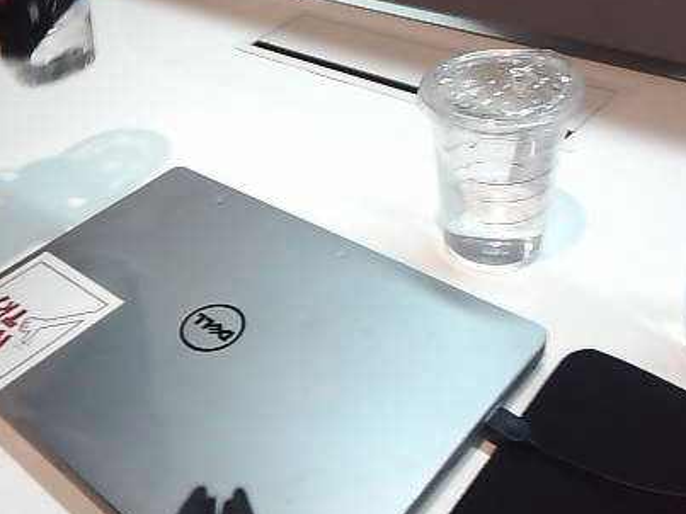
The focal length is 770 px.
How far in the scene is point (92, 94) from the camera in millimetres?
775

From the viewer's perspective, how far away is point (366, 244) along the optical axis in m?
0.556

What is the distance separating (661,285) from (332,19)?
1.701ft

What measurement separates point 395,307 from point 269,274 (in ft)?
0.288

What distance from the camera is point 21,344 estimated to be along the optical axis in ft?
1.548

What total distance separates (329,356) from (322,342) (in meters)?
0.012

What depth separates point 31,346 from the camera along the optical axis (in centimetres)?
47.0

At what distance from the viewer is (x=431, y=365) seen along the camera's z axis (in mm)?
440

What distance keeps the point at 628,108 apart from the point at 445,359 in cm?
35.3

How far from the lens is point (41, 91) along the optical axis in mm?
791

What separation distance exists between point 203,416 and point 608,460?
0.684ft

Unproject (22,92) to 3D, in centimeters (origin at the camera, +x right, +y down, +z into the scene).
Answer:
(-33.6, -17.2, 79.0)

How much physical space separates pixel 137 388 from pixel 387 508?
0.517 feet

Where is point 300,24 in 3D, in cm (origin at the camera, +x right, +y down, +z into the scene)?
(-4.9, -26.7, 87.8)

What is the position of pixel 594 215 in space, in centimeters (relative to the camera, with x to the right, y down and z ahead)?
(17.9, -3.0, 56.5)

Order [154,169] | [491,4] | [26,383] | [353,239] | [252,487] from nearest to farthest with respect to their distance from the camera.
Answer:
1. [252,487]
2. [26,383]
3. [353,239]
4. [154,169]
5. [491,4]

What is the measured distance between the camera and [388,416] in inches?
16.31

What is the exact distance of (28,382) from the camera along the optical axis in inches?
17.64

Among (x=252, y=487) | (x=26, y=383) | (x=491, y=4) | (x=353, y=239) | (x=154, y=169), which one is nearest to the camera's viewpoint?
(x=252, y=487)

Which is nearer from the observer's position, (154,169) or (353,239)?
(353,239)

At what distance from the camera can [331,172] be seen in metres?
0.633

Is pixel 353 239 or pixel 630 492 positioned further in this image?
pixel 353 239

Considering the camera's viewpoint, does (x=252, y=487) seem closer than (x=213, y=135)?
Yes
